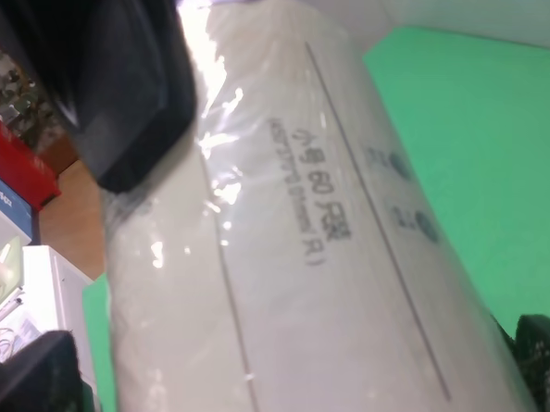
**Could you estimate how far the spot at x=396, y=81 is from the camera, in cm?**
Around 72.7 cm.

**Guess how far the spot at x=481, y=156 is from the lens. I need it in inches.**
Looks like 21.6 in.

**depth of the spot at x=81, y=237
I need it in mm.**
I'd estimate 2422 mm.

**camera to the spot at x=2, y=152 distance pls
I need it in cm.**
Around 286.4 cm.

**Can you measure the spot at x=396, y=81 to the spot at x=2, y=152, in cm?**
The distance is about 262.7 cm.

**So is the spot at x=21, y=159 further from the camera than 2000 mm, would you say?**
yes

